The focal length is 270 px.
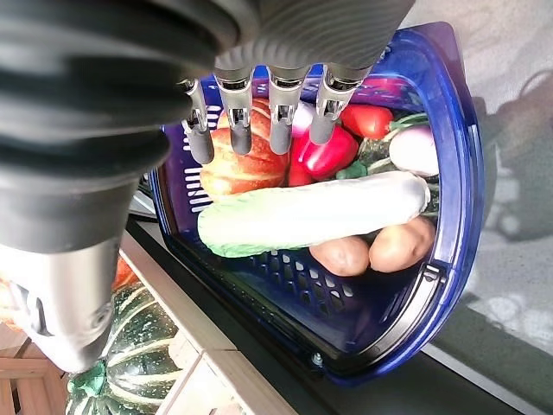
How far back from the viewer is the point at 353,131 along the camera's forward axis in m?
0.43

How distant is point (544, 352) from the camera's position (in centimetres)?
49.3

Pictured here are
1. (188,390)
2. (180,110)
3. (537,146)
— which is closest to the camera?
(180,110)

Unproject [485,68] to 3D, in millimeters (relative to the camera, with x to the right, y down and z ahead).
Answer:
(403, -273, 495)

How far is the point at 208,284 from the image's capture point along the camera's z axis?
441mm

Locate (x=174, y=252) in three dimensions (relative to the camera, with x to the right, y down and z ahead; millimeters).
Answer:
(-159, 60, 498)

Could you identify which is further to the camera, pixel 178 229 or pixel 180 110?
pixel 178 229

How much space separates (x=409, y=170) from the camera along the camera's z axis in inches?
14.49

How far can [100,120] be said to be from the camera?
1.78 inches

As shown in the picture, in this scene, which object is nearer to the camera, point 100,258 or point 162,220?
point 100,258

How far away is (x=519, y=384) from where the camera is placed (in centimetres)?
50.5

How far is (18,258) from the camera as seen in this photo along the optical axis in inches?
2.14

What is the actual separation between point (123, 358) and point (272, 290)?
224mm

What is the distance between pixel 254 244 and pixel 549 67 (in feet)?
1.82

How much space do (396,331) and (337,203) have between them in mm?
166

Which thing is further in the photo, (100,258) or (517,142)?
(517,142)

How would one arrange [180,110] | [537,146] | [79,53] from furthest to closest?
[537,146], [180,110], [79,53]

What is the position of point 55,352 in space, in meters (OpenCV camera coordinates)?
(-0.055, 0.035, 0.073)

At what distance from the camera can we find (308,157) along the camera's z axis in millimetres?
459

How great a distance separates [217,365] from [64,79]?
30.8cm

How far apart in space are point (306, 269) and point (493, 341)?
0.42 m

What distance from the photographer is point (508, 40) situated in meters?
0.46
